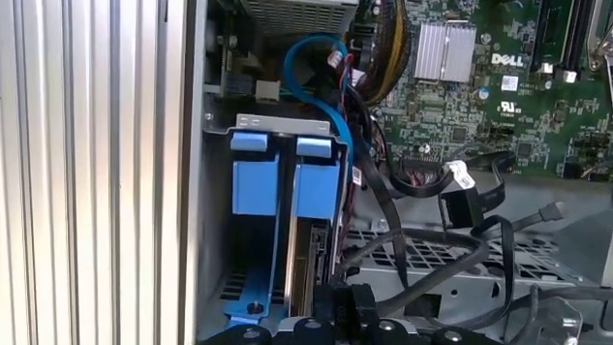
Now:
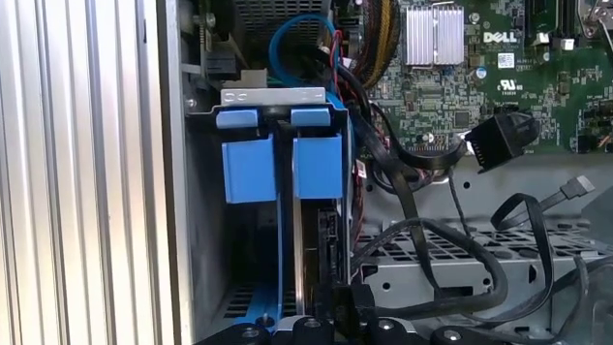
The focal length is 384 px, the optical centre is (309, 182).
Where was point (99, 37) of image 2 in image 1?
[121, 12]
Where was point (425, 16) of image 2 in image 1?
[438, 33]
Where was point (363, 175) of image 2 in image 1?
[358, 182]
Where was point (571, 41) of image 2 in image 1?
[574, 74]
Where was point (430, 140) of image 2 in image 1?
[426, 150]
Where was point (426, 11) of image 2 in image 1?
[440, 27]
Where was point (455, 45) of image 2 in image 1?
[463, 63]
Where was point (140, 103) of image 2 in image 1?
[157, 82]
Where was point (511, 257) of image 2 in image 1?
[480, 273]
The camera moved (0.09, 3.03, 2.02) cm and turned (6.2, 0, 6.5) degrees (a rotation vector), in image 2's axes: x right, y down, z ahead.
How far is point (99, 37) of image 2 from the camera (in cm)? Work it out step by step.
In image 1: (121, 12)
Lens distortion: small
Corrected for the turn = (121, 12) rotated by (-6.2, 0, -6.5) degrees = (113, 81)
Disparity in y = 81 − 37 = 44 px
Pixels from centre = 81 − 182 = -101 px
Depth = (focal length × move down − pixels from centre × move ahead) / disparity = (384 × 3.03 − (-101) × 2.02) / 44 = (1163.52 − (-204.02)) / 44 = 1367.54 / 44 = 31.1 cm
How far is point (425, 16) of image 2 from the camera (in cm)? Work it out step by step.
In image 1: (438, 33)
Lens distortion: small
Corrected for the turn = (438, 33) rotated by (-6.2, 0, -6.5) degrees = (419, 66)
Disparity in y = 66 − 16 = 50 px
Pixels from centre = 66 − 182 = -116 px
Depth = (focal length × move down − pixels from centre × move ahead) / disparity = (384 × 3.03 − (-116) × 2.02) / 50 = (1163.52 − (-234.32)) / 50 = 1397.84 / 50 = 28.0 cm
